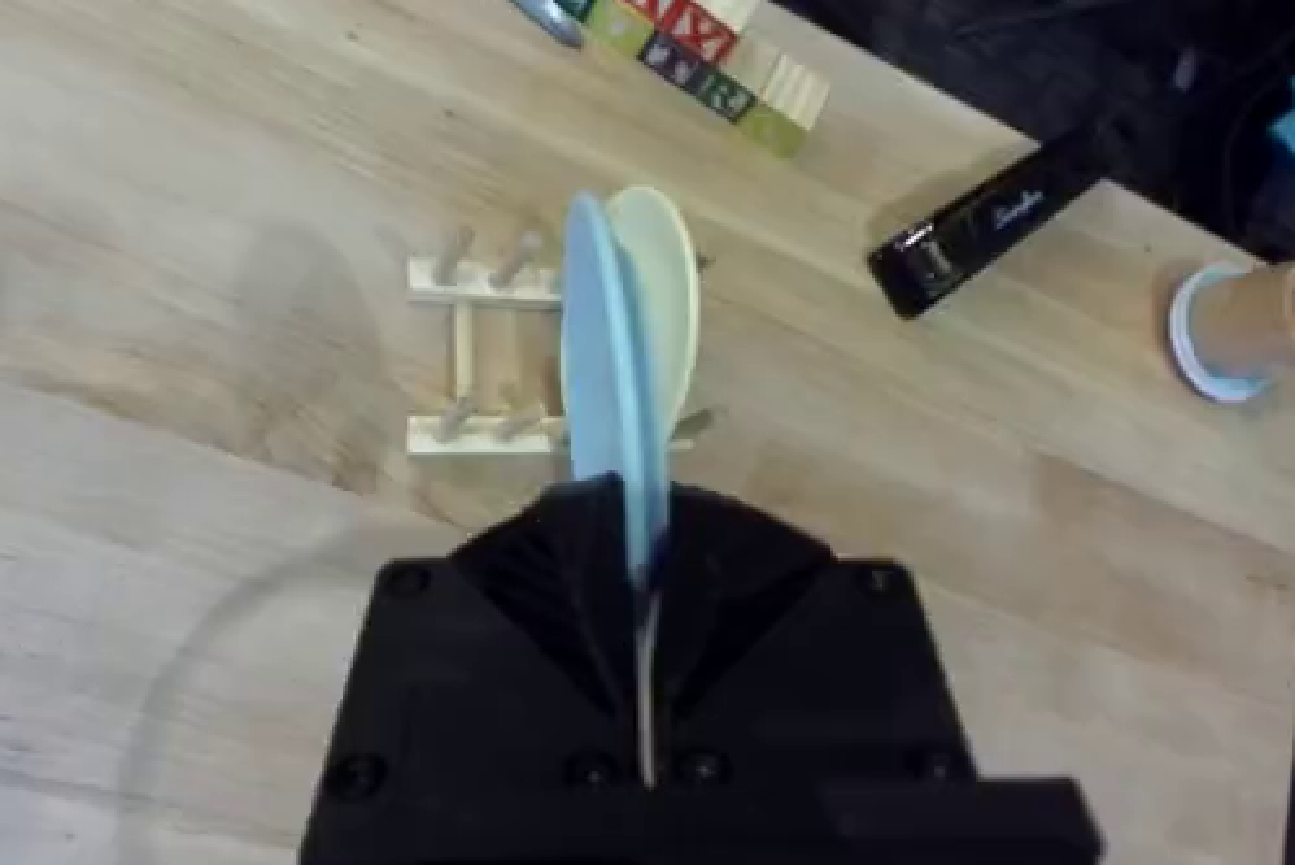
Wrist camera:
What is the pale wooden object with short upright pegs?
A dish rack
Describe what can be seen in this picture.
A black gripper holds a plate over a small wooden rack, where another plate is standing. The rack sits on a light wooden tabletop. Colourful blocks, a glossy black tool and a round item with a pale rim lie near the table's edge.
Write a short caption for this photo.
Gripper holding a plate at a rack
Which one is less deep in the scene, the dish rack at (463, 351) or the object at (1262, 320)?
the dish rack
